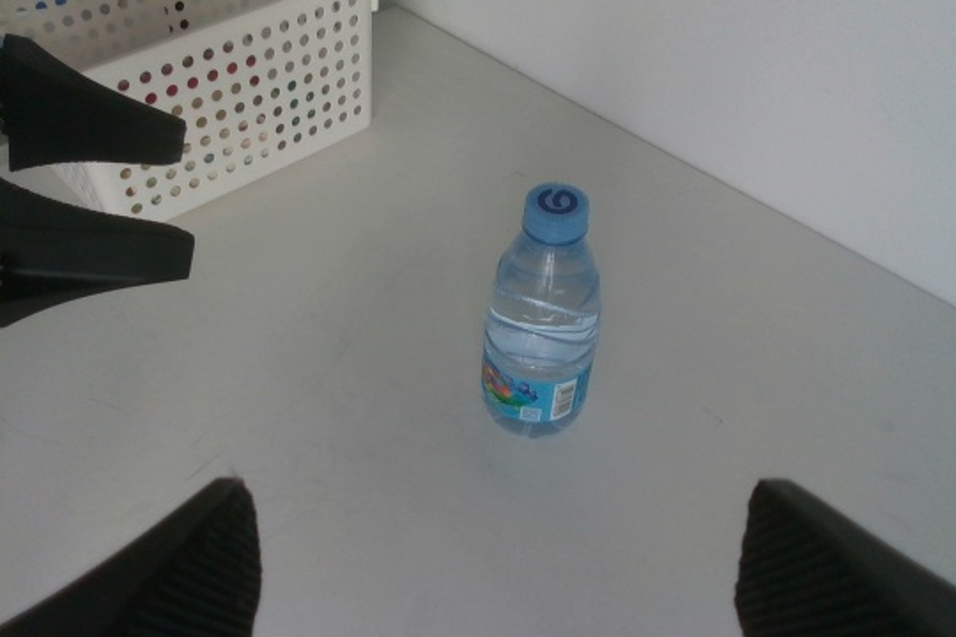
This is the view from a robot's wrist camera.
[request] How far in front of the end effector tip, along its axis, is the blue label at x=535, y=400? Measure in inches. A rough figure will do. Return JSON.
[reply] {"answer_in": 12}
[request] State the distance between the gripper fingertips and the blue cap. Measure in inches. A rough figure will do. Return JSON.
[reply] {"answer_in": 11}
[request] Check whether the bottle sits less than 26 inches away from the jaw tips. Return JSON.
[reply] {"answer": true}
